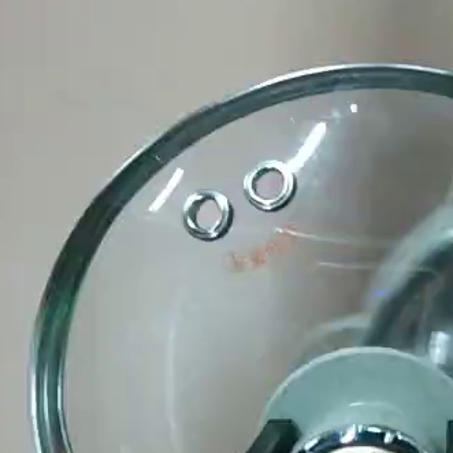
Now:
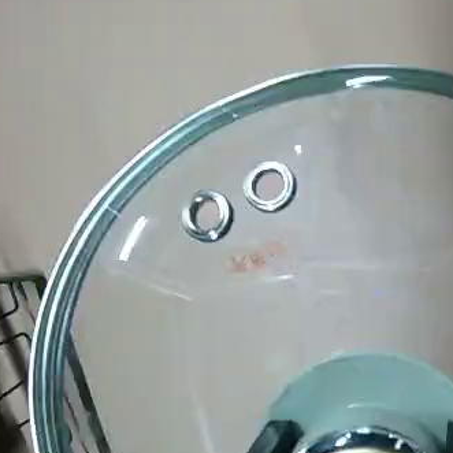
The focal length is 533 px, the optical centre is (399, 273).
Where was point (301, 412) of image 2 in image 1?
moved
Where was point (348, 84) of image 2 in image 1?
moved
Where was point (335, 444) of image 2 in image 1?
moved
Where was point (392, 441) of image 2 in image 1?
moved
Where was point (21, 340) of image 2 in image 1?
out of view
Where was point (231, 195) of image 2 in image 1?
moved
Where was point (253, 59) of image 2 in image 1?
out of view
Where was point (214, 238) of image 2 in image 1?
moved
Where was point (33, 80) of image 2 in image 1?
out of view
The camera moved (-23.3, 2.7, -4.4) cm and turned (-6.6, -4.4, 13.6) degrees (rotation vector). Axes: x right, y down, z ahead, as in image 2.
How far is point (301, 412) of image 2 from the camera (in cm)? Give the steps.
In image 1: it moved, so can't triangulate
Estimated depth ~ 14.4 cm
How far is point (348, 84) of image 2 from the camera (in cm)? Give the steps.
In image 1: it moved, so can't triangulate
Estimated depth ~ 18.7 cm
